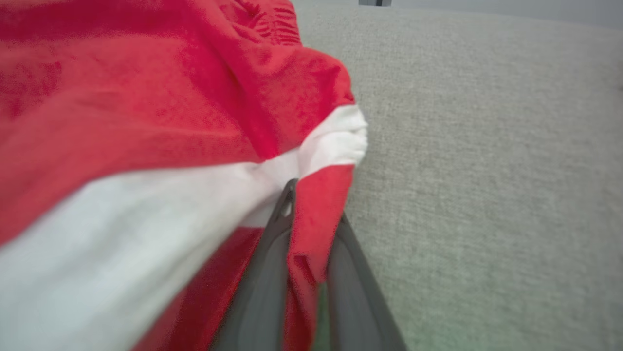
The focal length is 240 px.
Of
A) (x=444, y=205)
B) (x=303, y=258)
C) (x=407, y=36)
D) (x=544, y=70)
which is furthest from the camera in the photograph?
(x=407, y=36)

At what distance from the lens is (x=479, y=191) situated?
95 millimetres

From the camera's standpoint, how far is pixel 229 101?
104 millimetres

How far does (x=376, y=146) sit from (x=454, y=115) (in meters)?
0.046

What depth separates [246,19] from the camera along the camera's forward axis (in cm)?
11.5

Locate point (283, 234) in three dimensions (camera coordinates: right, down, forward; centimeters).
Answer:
(-0.8, 2.0, 7.6)

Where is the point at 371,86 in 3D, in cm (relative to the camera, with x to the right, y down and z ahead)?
(3.6, -5.0, 13.7)

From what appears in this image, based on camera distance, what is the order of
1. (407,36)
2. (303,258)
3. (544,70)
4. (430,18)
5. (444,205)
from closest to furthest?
(303,258) < (444,205) < (544,70) < (407,36) < (430,18)

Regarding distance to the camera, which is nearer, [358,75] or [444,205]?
[444,205]

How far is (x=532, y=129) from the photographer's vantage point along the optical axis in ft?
0.365

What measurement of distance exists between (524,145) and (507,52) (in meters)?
0.089

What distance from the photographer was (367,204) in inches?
3.78

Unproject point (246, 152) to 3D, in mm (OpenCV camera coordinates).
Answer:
(-26, -8, 101)

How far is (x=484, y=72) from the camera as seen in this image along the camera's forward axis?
140mm

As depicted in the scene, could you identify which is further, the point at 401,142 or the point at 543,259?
the point at 401,142

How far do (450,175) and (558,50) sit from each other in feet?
0.494

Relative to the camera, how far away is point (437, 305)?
0.075m

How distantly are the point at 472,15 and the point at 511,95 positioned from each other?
0.113 metres

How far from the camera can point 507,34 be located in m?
0.170

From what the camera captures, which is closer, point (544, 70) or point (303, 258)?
point (303, 258)

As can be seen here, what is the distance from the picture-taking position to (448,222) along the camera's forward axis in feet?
0.292

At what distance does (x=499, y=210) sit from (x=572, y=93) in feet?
0.329
